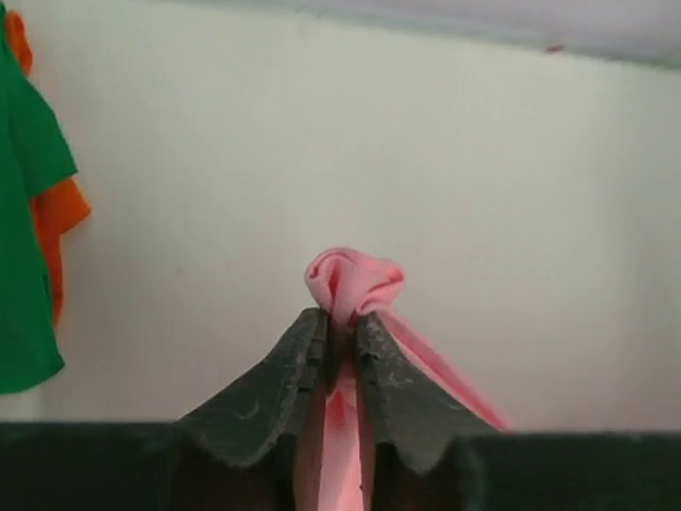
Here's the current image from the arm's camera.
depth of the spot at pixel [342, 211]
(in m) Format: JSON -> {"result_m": 0.479}
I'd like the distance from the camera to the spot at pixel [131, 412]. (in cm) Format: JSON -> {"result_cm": 41.3}
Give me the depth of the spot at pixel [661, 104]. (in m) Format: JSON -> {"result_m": 0.587}
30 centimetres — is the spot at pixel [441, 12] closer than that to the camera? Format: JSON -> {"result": false}
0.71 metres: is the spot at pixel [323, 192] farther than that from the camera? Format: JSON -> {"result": false}
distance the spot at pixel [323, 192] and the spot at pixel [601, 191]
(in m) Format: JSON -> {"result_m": 0.253}
